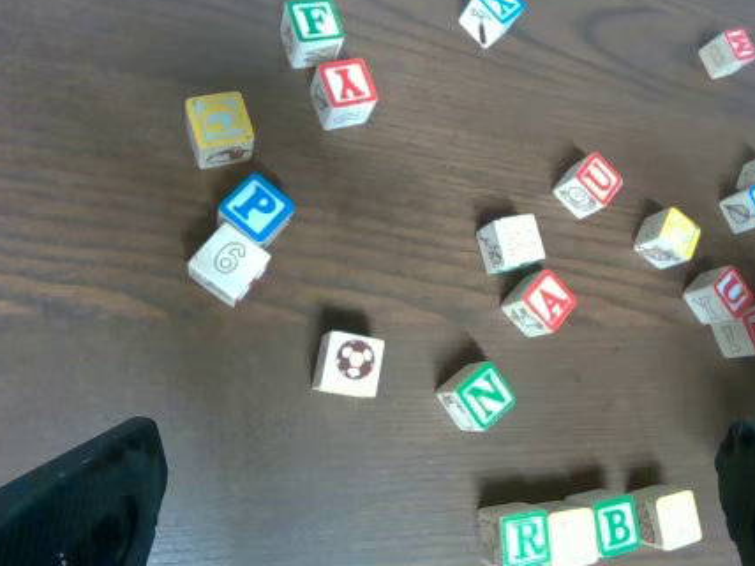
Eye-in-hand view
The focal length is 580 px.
the yellow block at (217, 119) sideways correction - left 4.7 in
jaw tip to the blue block at (258, 207) distance - 9.4 in
the pale block at (351, 353) L/R - left
